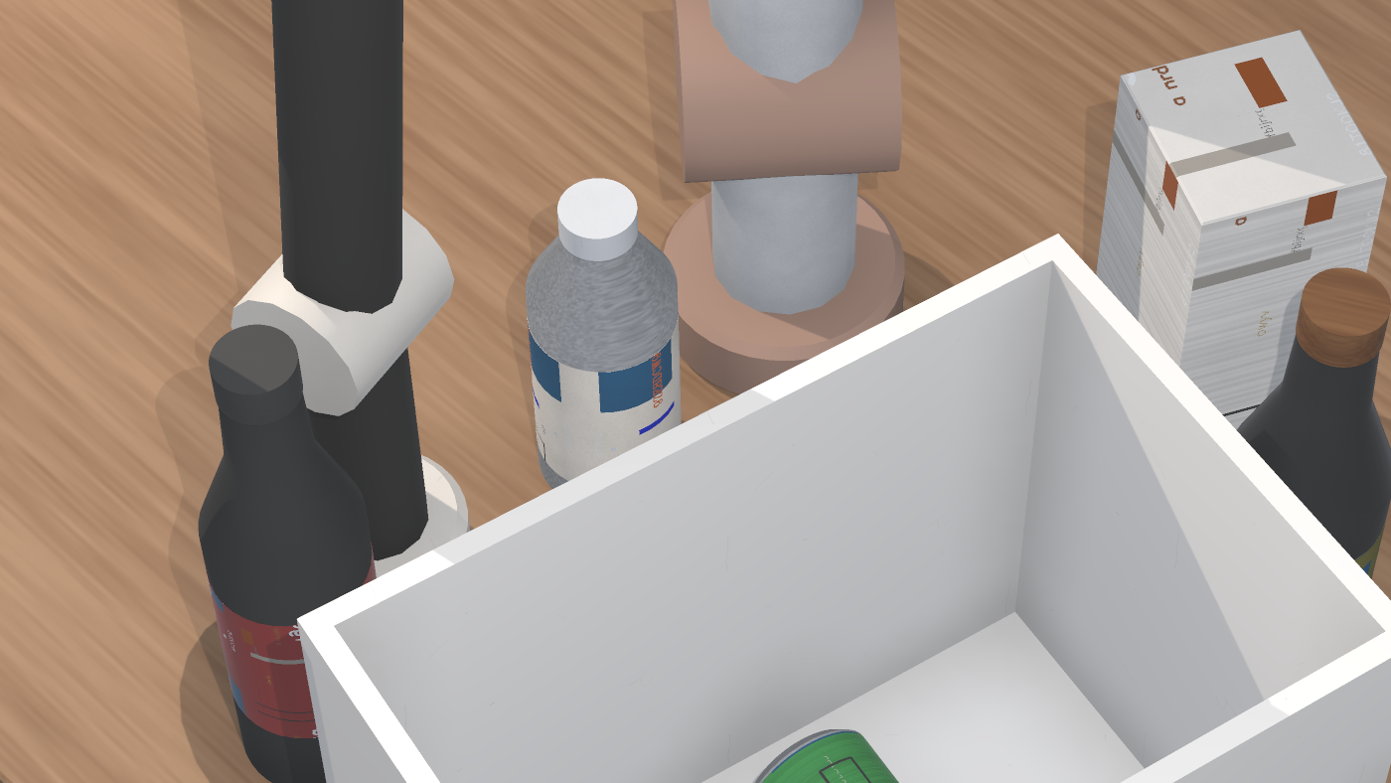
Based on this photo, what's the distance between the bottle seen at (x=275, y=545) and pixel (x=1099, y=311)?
about 0.30 metres
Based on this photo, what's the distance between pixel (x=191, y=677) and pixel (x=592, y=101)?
about 0.34 metres
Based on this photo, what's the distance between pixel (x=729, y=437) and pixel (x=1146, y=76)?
about 0.23 metres
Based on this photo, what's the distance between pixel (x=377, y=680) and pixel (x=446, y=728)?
about 0.05 metres
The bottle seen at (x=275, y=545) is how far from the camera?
about 1.23 metres
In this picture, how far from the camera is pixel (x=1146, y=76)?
about 1.30 metres
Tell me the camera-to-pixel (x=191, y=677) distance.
about 1.39 metres
